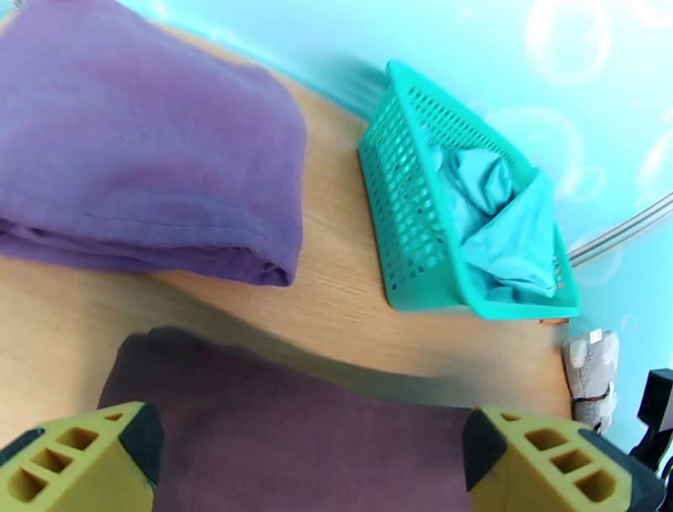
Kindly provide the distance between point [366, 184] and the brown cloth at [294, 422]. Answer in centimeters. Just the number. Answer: 25.6
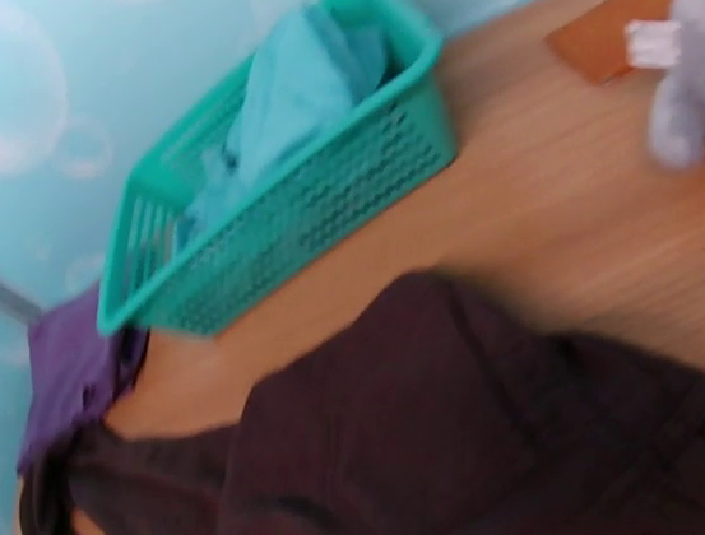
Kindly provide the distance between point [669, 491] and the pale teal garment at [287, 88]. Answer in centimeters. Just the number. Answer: 37.9
